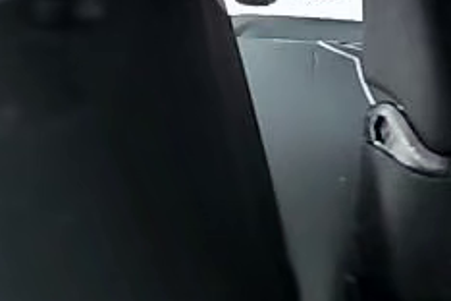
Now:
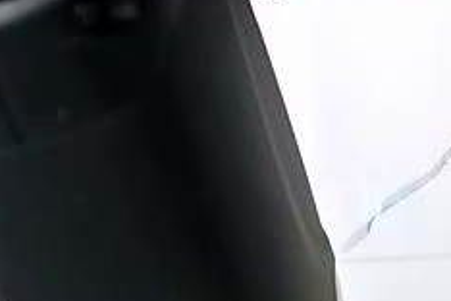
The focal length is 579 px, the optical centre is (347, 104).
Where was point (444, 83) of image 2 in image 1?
out of view
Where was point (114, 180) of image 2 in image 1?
on the gripper
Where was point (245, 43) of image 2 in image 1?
on the gripper
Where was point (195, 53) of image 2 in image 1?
on the gripper
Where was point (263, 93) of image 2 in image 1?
on the gripper
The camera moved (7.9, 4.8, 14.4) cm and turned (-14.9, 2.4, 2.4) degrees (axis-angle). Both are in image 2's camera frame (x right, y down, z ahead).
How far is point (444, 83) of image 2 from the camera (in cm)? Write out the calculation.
Match in image 1: out of view, so can't triangulate
Estimated depth ~ 71.4 cm
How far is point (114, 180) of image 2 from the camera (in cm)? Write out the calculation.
Match in image 1: it moves with the camera, so can't triangulate
Estimated depth ~ 5.1 cm
